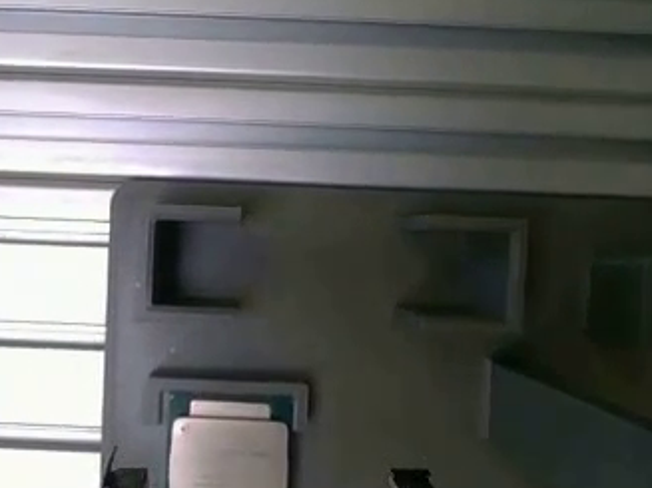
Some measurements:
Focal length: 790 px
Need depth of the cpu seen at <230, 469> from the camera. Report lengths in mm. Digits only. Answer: 277
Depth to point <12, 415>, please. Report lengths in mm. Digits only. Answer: 286
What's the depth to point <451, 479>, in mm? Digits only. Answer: 305
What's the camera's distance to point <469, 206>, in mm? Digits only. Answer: 306
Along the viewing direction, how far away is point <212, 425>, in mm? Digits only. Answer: 276
